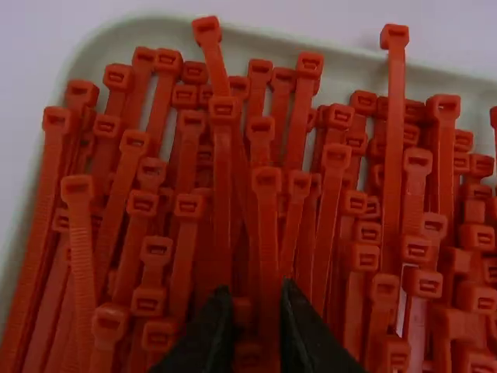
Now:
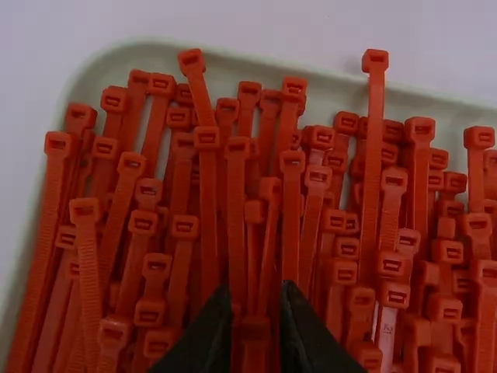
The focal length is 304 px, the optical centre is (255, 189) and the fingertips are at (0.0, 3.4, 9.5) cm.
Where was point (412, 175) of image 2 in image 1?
[436, 155]
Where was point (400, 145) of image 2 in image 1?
[421, 126]
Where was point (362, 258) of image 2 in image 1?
[384, 243]
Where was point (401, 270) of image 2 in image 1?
[427, 256]
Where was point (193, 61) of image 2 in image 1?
[209, 28]
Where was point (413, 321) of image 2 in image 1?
[445, 312]
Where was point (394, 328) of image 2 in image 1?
[424, 320]
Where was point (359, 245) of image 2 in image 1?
[380, 230]
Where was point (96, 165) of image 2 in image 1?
[97, 144]
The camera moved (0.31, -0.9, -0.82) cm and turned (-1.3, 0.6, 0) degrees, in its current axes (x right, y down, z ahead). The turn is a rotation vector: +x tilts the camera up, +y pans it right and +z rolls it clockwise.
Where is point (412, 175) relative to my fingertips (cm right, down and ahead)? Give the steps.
Same point in image 1: (436, 155)
Lens distortion: small
With the camera's turn undone = (436, 155) rotated by (1.3, -0.6, 0) degrees = (432, 148)
Disparity in y = 148 - 175 = -27 px
Pixels from centre = 148 - 189 = -41 px
Depth = (focal length * move down - pixels from centre * move ahead) / disparity = (304 * (-0.9) - (-41) * (-0.82)) / (-27) = (-273.6 - 33.62) / (-27) = -307.22 / (-27) = 11.4 cm
Right of the camera = (x - centre x) * depth / focal length = (412 - 255) * 11.4 / 304 = 5.9 cm
Down from the camera = (y - centre y) * depth / focal length = (175 - 189) * 11.4 / 304 = -0.5 cm
From the fingertips = (right, down, depth) - fingertips = (5.9, -0.5, 11.4) - (0.0, 3.4, 9.5) = (5.9, -3.9, 1.9) cm
Between the fingers? no
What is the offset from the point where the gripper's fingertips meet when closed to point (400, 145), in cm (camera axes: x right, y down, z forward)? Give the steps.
Same point in image 1: (421, 126)
Lens distortion: small
With the camera's turn undone = (421, 126) rotated by (1.3, -0.6, 0) degrees = (418, 119)
Disparity in y = 119 - 145 = -26 px
Pixels from centre = 119 - 189 = -70 px
Depth = (focal length * move down - pixels from centre * move ahead) / disparity = (304 * (-0.9) - (-70) * (-0.82)) / (-26) = (-273.6 - 57.4) / (-26) = -331 / (-26) = 12.7 cm
Right of the camera = (x - centre x) * depth / focal length = (400 - 255) * 12.7 / 304 = 6.1 cm
Down from the camera = (y - centre y) * depth / focal length = (145 - 189) * 12.7 / 304 = -1.8 cm
From the fingertips = (right, down, depth) - fingertips = (6.1, -1.8, 12.7) - (0.0, 3.4, 9.5) = (6.1, -5.2, 3.2) cm
Between the fingers? no
